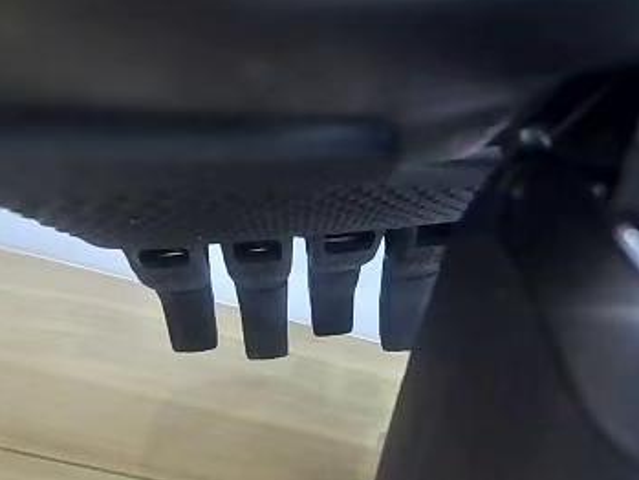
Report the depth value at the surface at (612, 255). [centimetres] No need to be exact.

6 cm

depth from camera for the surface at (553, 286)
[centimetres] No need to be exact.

6 cm

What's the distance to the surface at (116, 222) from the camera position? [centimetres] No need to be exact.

8 cm

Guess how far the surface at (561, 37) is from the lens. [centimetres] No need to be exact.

6 cm

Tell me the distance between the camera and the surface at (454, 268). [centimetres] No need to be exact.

7 cm

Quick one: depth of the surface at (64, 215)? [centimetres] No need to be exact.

8 cm

